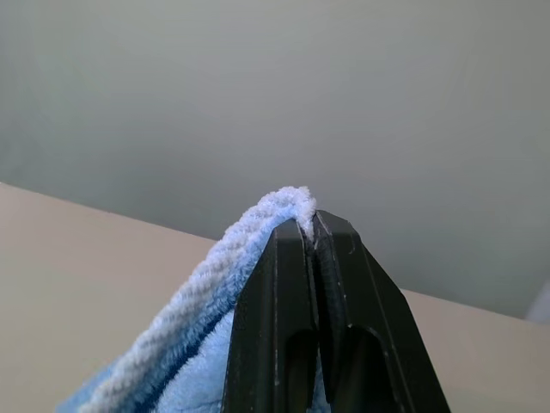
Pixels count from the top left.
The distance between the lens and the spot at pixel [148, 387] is 7.8 centimetres.
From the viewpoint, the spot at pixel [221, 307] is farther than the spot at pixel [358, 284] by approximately 2.1 centimetres.
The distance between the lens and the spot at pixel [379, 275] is 7.0 centimetres.
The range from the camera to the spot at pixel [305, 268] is 7.0 centimetres.
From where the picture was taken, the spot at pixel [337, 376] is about 6.3 centimetres away.
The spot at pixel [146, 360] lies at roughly 7.9 centimetres from the camera.
